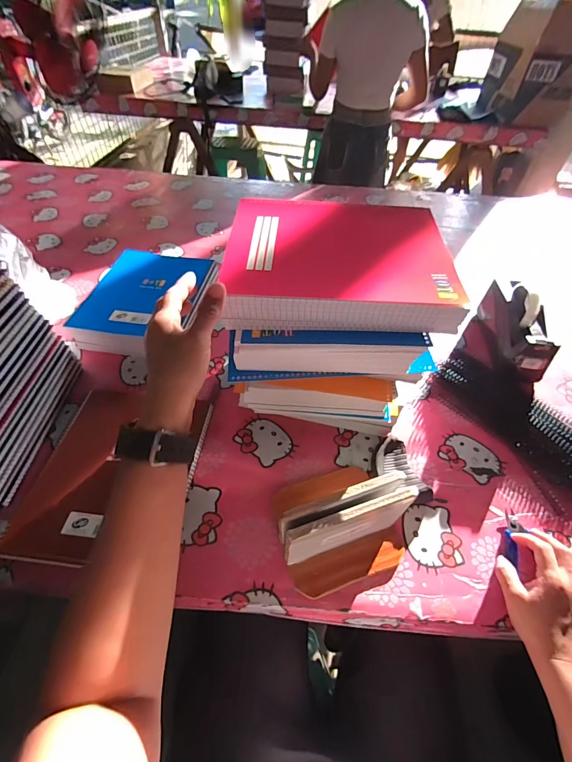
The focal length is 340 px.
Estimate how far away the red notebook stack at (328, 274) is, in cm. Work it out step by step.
Endpoints: (218, 277), (461, 282)
Physical size ≈ 28.6 cm
Apparent size = √((461 - 218)² + (282 - 277)²) = 243 px
Distance from the camera = focal length × physical size / apparent size = 340 × 28.6 / 243 = 40.0 cm
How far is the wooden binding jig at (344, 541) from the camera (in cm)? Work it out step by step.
Endpoints: (274, 502), (413, 502)
Physical size ≈ 16.8 cm
Apparent size = 413 - 274 = 139 px
Distance from the camera = focal length × physical size / apparent size = 340 × 16.8 / 139 = 41.1 cm
